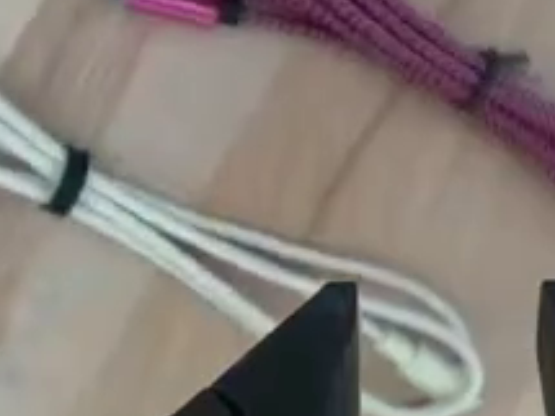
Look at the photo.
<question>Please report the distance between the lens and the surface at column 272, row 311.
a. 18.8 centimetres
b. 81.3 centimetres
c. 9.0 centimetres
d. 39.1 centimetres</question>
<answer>a.</answer>
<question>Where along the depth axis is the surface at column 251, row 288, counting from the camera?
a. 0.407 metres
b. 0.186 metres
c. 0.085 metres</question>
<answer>b.</answer>
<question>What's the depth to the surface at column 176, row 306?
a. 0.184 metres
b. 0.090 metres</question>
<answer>a.</answer>
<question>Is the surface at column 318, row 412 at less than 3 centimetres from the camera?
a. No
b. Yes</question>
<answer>a.</answer>
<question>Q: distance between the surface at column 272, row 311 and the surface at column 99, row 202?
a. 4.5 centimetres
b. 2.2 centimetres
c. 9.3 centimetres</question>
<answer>a.</answer>
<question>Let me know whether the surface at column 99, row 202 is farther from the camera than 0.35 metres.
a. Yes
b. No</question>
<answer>b.</answer>
